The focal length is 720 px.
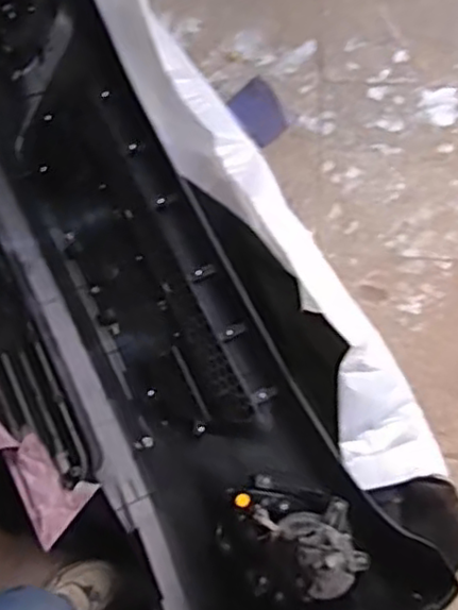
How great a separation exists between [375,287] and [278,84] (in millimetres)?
500

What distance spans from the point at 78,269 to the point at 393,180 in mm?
700

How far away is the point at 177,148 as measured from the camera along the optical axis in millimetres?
1535

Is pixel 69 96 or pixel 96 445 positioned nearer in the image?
pixel 96 445

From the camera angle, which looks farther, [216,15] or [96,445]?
[216,15]

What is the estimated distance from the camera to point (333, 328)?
4.554 feet

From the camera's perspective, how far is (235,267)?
4.839ft

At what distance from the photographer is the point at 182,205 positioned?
150.4 cm

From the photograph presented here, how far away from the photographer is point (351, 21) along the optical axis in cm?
170.2

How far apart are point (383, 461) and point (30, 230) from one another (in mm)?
835

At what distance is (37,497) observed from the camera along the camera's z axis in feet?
4.130

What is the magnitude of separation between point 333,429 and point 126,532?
418 mm

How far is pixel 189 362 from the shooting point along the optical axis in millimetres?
1421

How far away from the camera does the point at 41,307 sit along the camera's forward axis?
1409mm

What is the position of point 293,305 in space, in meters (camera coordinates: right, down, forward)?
(0.122, 0.001, 1.441)

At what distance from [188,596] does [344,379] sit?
0.476 meters

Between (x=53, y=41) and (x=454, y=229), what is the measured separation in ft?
3.105

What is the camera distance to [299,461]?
4.379 ft

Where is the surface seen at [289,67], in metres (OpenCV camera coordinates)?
(0.129, -0.531, 1.642)

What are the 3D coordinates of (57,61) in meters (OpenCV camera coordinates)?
(-0.380, -0.537, 1.556)
